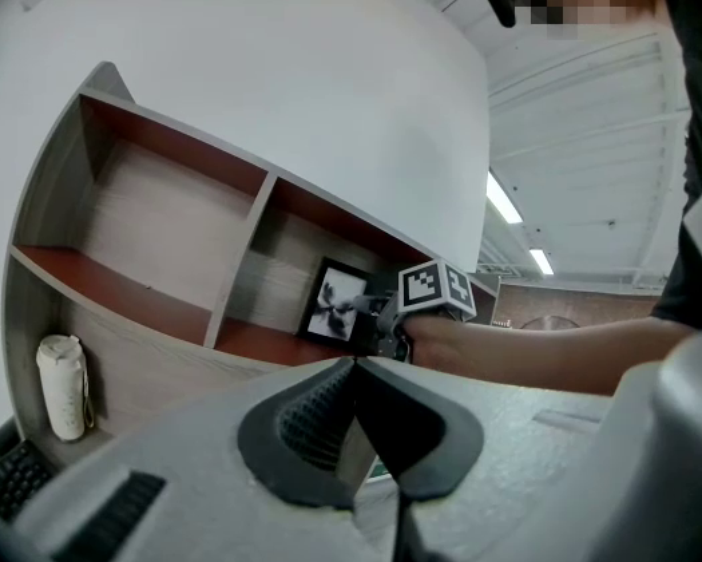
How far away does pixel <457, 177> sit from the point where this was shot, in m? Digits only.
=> 0.55
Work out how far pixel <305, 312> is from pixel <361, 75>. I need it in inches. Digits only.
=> 23
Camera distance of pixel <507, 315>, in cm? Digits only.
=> 413
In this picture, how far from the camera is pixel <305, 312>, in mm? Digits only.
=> 357
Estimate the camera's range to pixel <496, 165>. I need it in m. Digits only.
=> 1.75
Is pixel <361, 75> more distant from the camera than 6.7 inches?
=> yes
